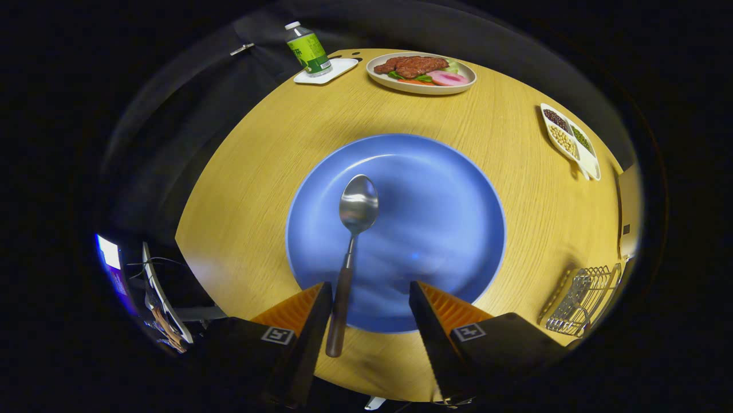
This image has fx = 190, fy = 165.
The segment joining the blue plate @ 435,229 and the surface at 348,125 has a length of 7.9 inches.
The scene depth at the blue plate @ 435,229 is 6.8 inches.
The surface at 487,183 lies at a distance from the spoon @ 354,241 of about 5.8 inches.
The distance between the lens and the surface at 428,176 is 7.4 inches.
